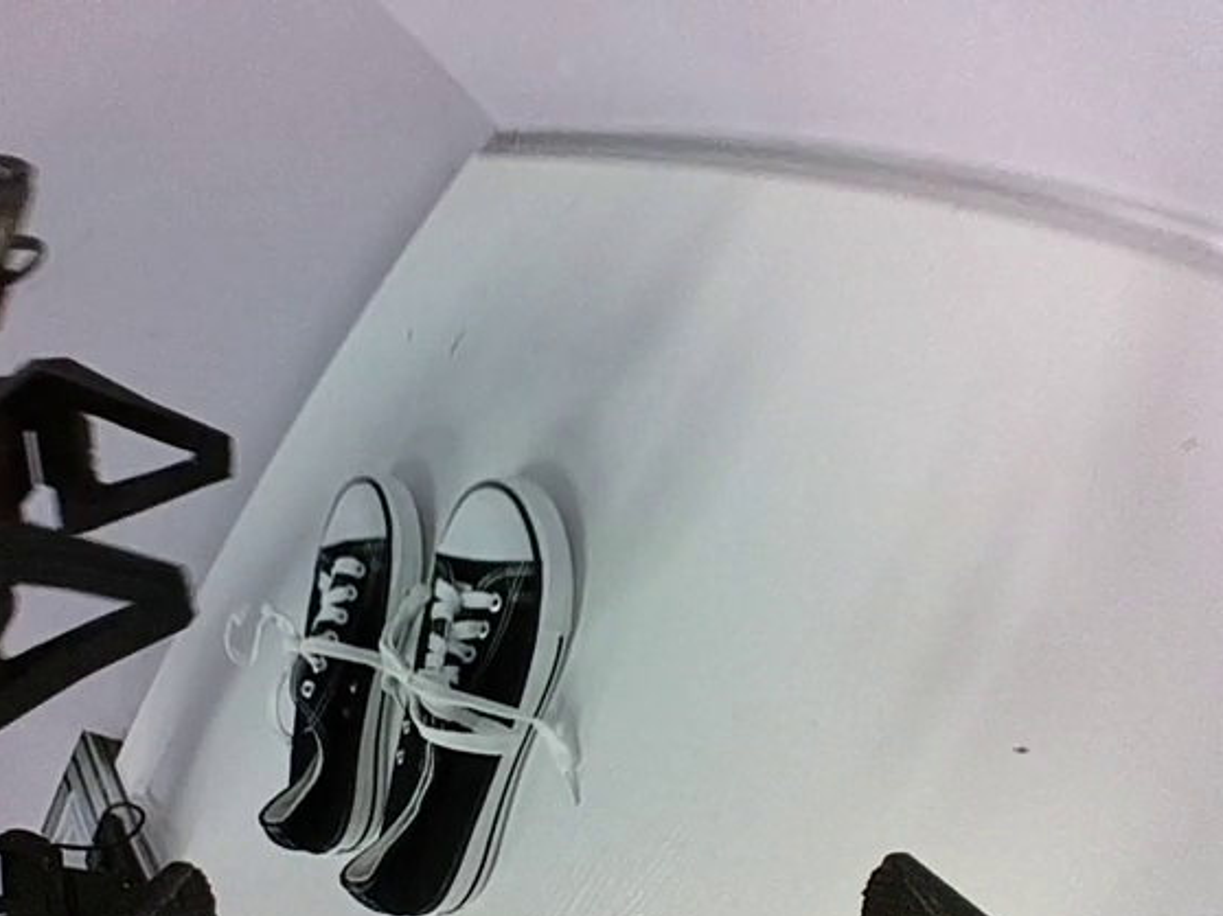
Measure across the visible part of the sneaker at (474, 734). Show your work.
Physical size: about 25.9 cm
Endpoints: (444, 912), (518, 480)
Size in pixels = sqrt((518 - 444)^2 + (912 - 480)^2) = 438 px
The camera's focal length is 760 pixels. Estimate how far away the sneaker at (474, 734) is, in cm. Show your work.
Depth = focal length * physical size / size in pixels = 760 * 25.9 / 438 = 44.9 cm
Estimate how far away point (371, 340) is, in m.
0.648
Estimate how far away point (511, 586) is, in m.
0.418
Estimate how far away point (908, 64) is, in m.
0.343
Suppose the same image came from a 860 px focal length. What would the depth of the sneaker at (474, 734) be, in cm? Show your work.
Depth = focal length * physical size / size in pixels = 860 * 25.9 / 438 = 50.9 cm
